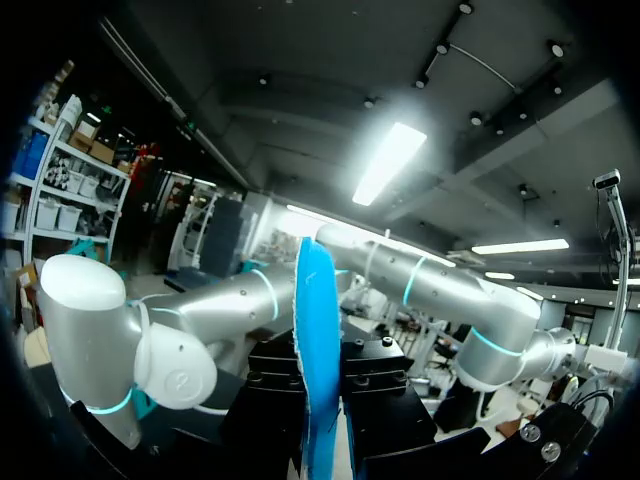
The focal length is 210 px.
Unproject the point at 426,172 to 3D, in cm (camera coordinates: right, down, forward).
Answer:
(173.9, -135.3, 333.8)

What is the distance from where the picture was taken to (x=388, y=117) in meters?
2.355

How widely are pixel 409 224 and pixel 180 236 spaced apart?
599.8 cm

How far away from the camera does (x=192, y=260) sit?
12.442 ft

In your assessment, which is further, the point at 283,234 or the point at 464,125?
the point at 283,234

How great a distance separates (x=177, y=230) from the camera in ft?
12.370

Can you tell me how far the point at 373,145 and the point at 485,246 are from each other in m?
2.994

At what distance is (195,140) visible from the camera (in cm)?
354.7

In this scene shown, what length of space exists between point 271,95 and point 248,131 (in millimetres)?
1614

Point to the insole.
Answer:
[318, 350]

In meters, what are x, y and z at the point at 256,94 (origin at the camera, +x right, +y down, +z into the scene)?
(-1.160, -2.440, 2.555)

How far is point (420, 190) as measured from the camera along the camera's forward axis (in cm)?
366.2

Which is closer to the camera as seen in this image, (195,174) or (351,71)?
(351,71)

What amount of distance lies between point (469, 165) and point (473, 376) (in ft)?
8.965

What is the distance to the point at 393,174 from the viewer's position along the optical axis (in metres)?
2.256

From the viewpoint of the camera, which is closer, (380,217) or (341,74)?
(341,74)

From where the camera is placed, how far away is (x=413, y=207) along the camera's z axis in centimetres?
428.0

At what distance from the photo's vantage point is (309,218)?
6251 millimetres
